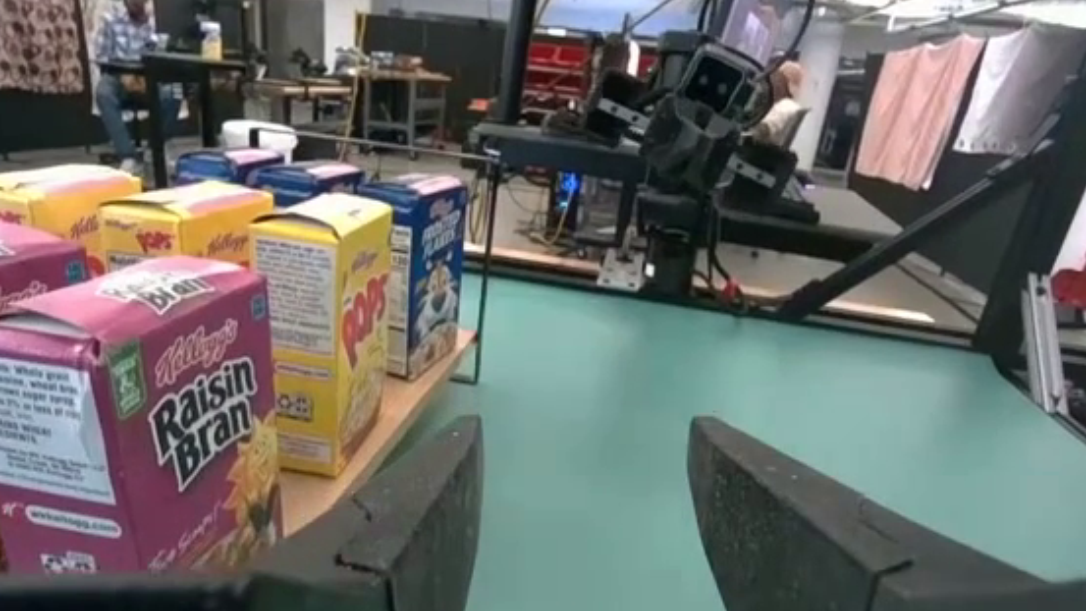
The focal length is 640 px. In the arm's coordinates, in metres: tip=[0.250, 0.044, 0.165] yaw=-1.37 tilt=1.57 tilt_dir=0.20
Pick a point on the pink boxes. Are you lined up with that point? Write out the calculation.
Pink boxes: at (112, 435)
Going straight down, the gripper lands: below the image
Error right in the image ≈ -0.110 m
Error up in the image ≈ 0.041 m
Image right, in the arm's axes = (cos(yaw), sin(yaw)) = (cos(-1.37), sin(-1.37)) = (0.199, -0.980)
Image up, in the arm's axes = (-sin(yaw), cos(yaw)) = (0.980, 0.199)
Move = error right × image right + error up × image up = -0.110 × (0.199, -0.980) + 0.041 × (0.980, 0.199) = (0.018, 0.116) m
New position = tip + move = (0.250, 0.044) + (0.018, 0.116) = (0.268, 0.160) m
Distance to move = √(0.018² + 0.116²) = 0.117 m
Lined up (within 0.02 m)? 0.117 ≥ 0.02, so no
